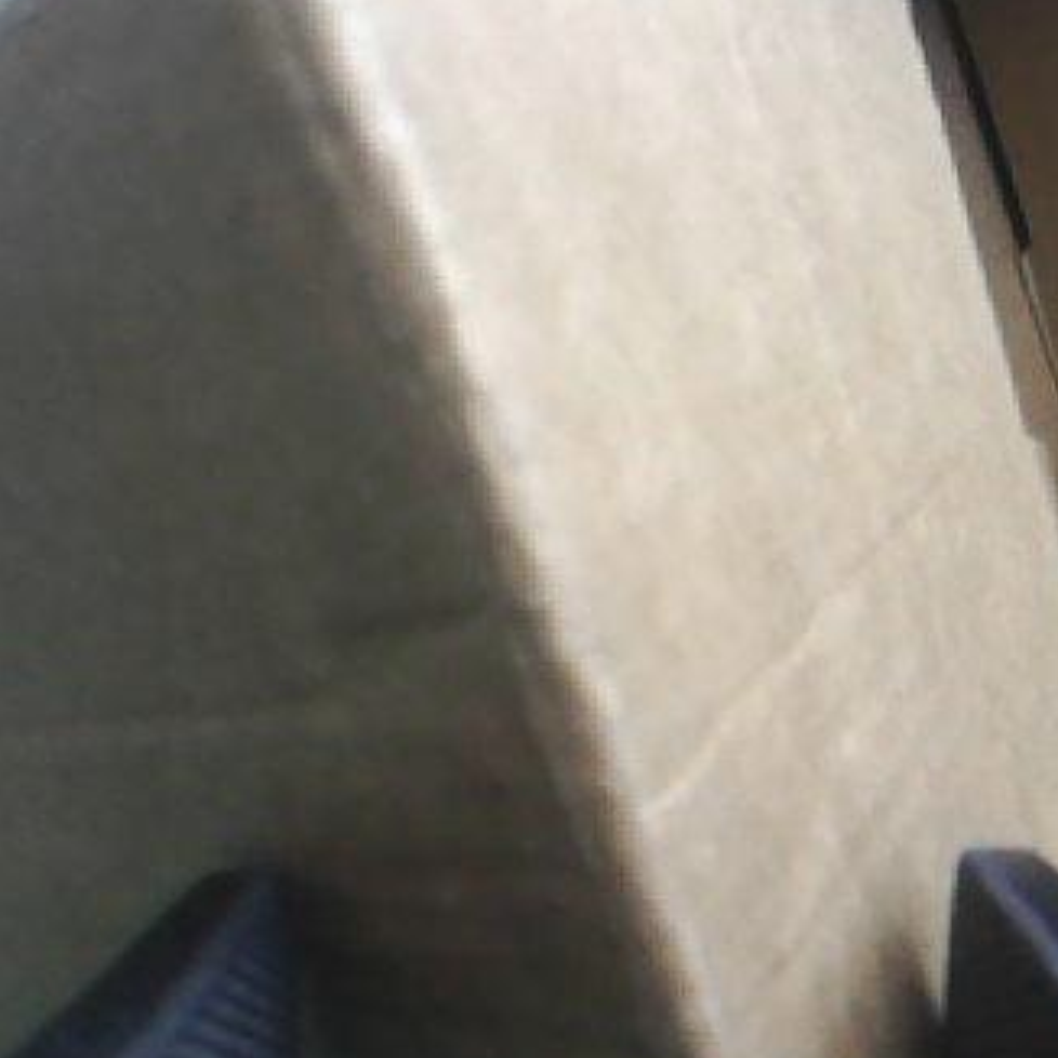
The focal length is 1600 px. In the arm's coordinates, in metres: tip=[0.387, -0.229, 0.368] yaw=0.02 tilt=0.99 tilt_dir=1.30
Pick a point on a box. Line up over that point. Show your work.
Box: pixel (426, 397)
Going straight down, the gripper lands at: (625, 973)
Error right in the picture ~ -0.028 m
Error up in the picture ~ 0.020 m
Picture right, in the arm's axes = (cos(yaw), sin(yaw)) = (cos(0.02), sin(0.02)) = (1.000, 0.020)
Picture up, in the arm's axes = (-sin(yaw), cos(yaw)) = (-0.020, 1.000)
Move = error right * picture right + error up * picture up = -0.028 * (1.000, 0.020) + 0.020 * (-0.020, 1.000) = (-0.028, 0.019) m
Target = tip + move = (0.387, -0.229) + (-0.028, 0.019) = (0.359, -0.210) m
Distance to move = sqrt((-0.028)**2 + 0.019**2) = 0.034 m
Already lined up (within 0.02 m)? 0.034 >= 0.02, so no
